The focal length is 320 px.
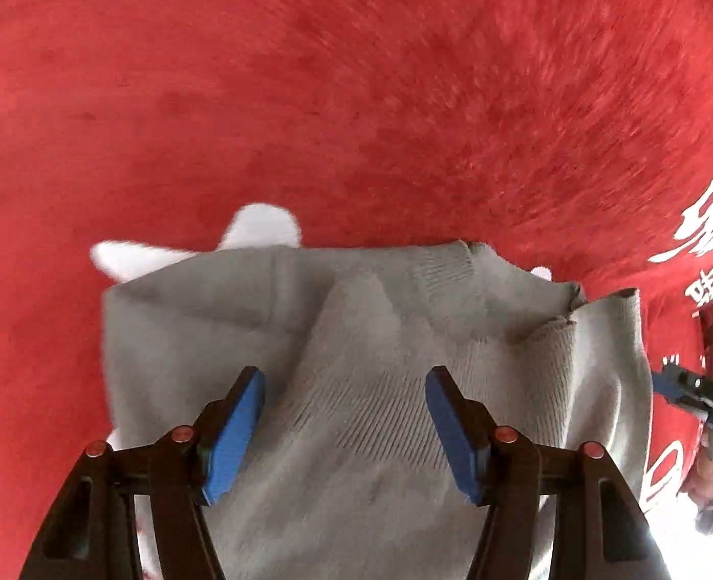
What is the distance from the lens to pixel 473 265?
0.569 ft

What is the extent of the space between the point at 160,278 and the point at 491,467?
0.523ft

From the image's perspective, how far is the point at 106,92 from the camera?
0.259 feet

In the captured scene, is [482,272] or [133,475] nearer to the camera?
[133,475]

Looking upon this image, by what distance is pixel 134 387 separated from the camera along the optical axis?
0.372 feet

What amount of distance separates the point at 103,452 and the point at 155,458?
0.059 feet

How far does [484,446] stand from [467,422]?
0.039ft

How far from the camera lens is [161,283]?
0.444 ft

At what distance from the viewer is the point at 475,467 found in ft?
0.23

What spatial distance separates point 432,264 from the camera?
0.17 meters

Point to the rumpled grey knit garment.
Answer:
(369, 376)

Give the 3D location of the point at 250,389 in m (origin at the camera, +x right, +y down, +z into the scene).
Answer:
(-0.035, 0.034, 0.097)

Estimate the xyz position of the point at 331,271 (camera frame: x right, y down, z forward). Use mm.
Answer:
(-12, -9, 154)

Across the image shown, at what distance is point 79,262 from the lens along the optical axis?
12.4 centimetres

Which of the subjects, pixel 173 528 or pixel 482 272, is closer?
pixel 173 528

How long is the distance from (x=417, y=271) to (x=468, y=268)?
3.2 centimetres

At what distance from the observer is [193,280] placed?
140 mm
